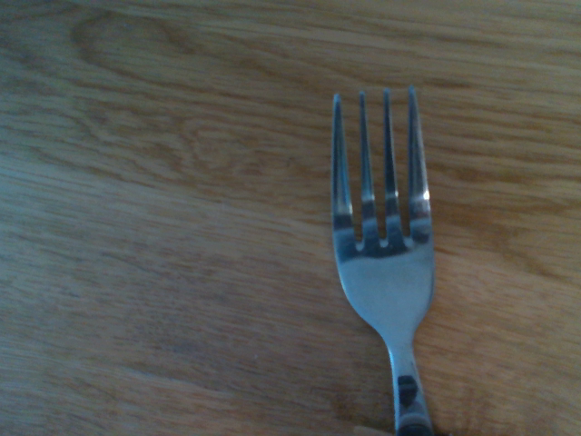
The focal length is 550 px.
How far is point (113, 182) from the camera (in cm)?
17.1
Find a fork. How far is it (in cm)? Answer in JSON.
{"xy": [386, 272], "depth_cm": 16.0}
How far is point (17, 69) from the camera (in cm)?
17.8
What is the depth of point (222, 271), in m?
0.166
